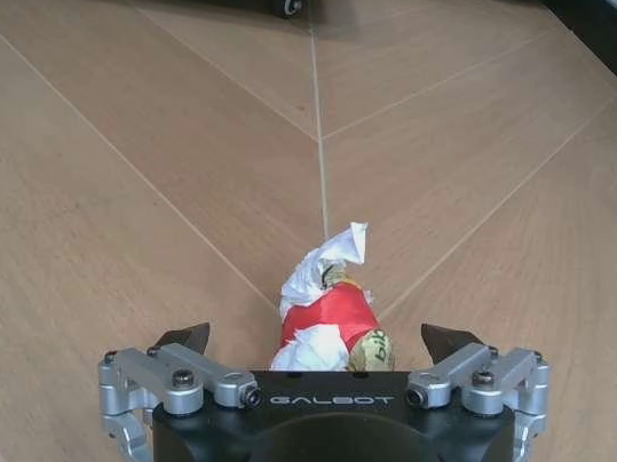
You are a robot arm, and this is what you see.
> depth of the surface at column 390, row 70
49.1 cm
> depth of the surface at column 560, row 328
29.3 cm
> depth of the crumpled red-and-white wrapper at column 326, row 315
20.1 cm
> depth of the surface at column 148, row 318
23.5 cm
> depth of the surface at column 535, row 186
39.9 cm
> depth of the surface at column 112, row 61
38.8 cm
